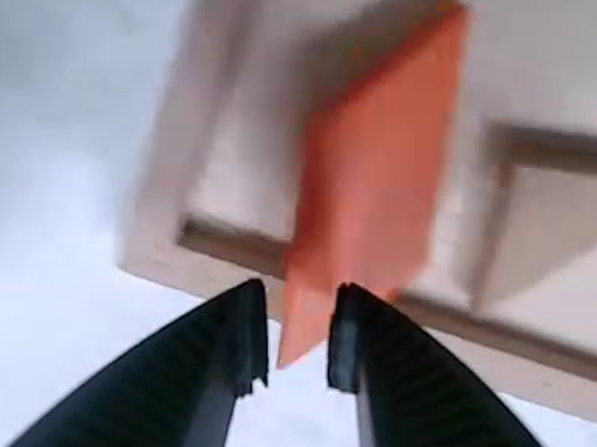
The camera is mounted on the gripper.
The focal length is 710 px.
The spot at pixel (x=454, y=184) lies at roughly 149 mm from the camera.
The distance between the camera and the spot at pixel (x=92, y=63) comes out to 131 mm.
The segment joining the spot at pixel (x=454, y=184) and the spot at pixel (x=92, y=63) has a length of 76 mm.
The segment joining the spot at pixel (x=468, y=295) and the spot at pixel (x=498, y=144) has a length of 37 mm.
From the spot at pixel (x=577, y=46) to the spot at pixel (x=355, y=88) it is 43 mm.
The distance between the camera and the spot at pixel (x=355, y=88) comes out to 134 mm.
